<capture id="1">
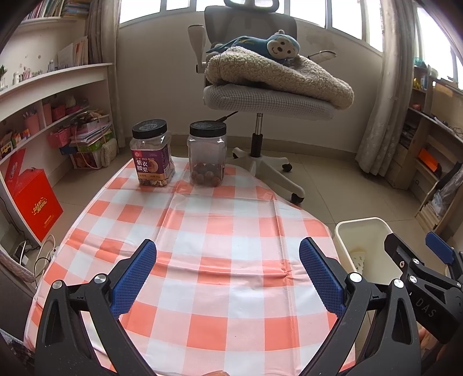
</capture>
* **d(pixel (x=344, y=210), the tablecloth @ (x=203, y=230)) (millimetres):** 820
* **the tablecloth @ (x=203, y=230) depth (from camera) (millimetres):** 358
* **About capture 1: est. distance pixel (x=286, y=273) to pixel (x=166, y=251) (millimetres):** 225
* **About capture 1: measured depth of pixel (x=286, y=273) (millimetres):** 280
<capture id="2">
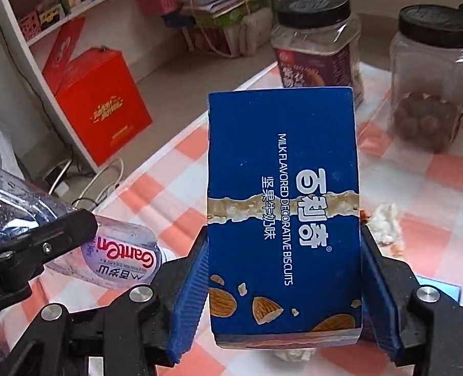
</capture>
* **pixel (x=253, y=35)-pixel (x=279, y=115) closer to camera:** pixel (x=279, y=115)
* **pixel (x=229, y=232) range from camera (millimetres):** 111
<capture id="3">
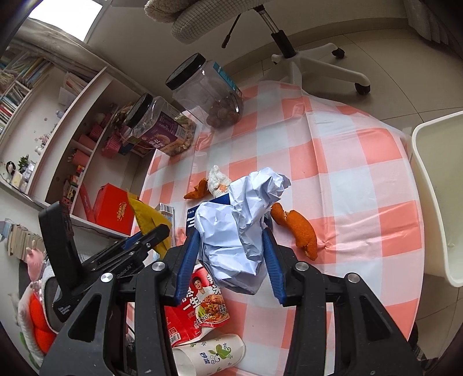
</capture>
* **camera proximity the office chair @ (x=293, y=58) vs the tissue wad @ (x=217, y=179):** tissue wad
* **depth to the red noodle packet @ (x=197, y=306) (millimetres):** 192
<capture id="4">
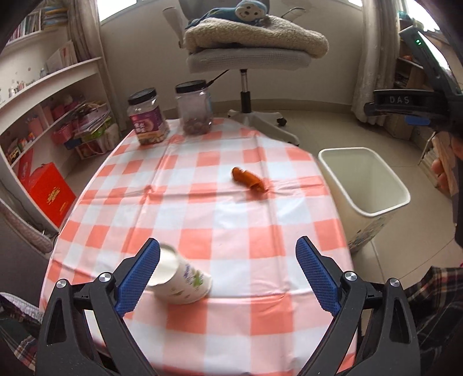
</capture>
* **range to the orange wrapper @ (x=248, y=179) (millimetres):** 335
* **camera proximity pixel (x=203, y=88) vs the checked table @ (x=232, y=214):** checked table @ (x=232, y=214)
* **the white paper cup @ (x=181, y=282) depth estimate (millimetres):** 165
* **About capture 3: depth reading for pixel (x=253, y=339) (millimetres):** 170
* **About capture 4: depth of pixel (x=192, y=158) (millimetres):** 434
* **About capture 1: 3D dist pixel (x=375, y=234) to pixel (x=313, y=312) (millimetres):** 364
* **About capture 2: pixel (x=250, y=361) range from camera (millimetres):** 247
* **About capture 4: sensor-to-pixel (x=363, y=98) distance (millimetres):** 919
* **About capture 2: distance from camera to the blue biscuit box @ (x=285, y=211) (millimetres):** 107
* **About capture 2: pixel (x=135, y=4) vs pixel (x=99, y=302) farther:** pixel (x=135, y=4)
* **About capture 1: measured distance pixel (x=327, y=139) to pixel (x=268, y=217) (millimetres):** 1222
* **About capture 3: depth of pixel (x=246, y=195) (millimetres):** 110
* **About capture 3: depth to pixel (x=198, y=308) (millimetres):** 191
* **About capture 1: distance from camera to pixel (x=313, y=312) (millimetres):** 217
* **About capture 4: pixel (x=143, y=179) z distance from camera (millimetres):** 397
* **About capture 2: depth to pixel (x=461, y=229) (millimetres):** 253
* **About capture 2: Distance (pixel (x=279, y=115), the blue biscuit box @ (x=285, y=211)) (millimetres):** 34
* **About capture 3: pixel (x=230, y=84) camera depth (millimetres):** 329
